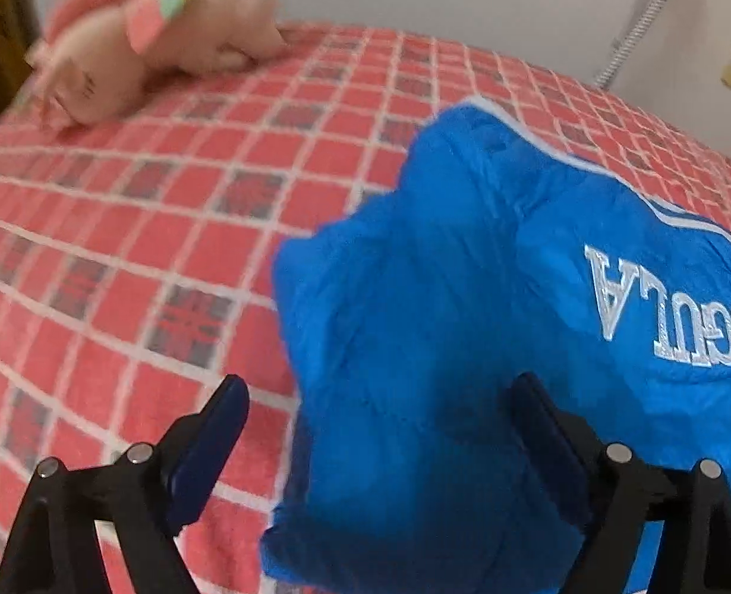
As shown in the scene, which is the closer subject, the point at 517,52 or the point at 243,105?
the point at 243,105

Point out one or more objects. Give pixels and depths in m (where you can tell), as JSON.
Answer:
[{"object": "pink plush toy", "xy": [163, 31], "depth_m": 0.233}, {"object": "red checked bedspread", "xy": [110, 263], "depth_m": 0.198}, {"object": "blue jacket", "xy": [497, 322]}]

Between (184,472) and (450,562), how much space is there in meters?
0.093

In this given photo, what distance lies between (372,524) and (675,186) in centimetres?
47.9

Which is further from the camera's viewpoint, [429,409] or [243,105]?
[243,105]

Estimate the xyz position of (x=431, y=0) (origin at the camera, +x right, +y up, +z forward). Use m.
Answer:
(0.145, 0.685, 0.629)

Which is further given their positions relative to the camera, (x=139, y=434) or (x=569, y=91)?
(x=569, y=91)

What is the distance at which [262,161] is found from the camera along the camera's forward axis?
25.3 centimetres

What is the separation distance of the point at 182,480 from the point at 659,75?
117.7 cm

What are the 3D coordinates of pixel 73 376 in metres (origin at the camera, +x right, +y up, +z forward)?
(-0.170, -0.048, 0.158)

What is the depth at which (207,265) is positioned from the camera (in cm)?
20.4

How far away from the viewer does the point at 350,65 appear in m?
0.354

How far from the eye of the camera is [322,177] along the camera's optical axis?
9.74 inches

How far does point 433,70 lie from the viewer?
365 mm

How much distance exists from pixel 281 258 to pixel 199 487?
12.3 centimetres

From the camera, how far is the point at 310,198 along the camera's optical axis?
236mm

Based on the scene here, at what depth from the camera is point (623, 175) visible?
299 mm

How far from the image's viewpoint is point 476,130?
0.189 m
